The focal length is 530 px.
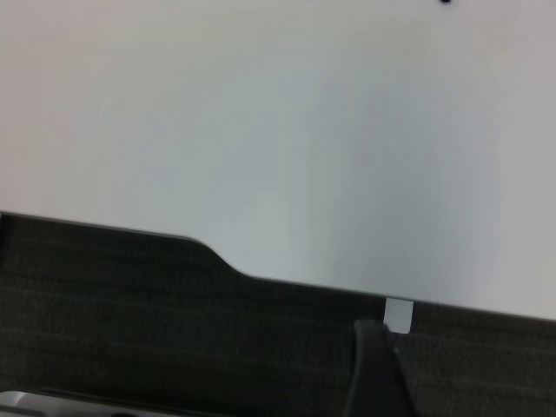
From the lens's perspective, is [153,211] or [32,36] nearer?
[153,211]

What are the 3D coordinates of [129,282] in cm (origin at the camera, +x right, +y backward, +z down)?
(-36.6, -135.5, 17.9)

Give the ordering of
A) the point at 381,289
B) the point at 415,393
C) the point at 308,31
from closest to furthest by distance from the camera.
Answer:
1. the point at 381,289
2. the point at 308,31
3. the point at 415,393

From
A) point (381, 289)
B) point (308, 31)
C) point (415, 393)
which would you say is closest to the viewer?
point (381, 289)

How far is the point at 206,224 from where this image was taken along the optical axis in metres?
0.444

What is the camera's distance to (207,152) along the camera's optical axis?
1.502 feet

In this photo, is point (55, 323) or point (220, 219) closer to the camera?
point (220, 219)

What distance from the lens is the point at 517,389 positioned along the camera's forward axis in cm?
128.3

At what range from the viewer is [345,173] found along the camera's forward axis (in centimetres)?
45.0

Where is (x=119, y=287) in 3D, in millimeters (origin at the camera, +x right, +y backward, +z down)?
(-392, -1354, 192)

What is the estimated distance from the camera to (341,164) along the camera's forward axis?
0.452m

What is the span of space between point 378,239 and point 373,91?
13.2cm

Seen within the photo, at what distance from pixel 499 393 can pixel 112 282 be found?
99.2 centimetres

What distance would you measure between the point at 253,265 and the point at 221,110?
0.140 m

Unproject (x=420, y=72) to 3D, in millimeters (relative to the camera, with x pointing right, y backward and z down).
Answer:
(130, -469, -124)

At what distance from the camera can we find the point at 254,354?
130.8 cm

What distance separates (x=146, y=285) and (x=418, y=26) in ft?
3.429

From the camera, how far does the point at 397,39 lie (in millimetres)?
477

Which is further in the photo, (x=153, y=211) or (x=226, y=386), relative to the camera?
(x=226, y=386)

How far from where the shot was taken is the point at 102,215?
1.470ft

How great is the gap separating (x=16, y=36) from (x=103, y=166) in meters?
0.153

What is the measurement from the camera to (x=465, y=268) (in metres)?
0.429

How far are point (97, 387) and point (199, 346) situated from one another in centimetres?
26.5
